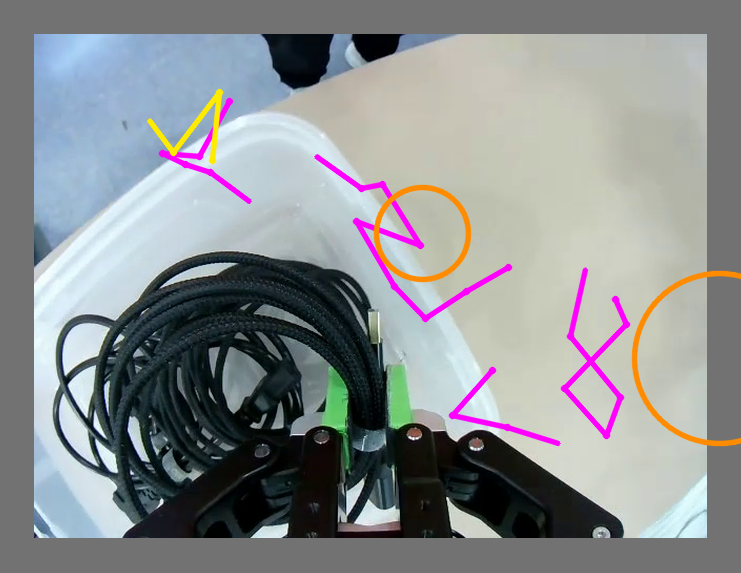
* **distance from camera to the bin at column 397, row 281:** 177mm.
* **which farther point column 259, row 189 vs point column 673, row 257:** Point column 673, row 257.
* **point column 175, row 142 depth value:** 1106mm.
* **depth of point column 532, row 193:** 283mm.
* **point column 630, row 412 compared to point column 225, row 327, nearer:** Point column 225, row 327.
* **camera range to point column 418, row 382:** 286mm.
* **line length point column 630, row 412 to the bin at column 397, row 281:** 307mm.
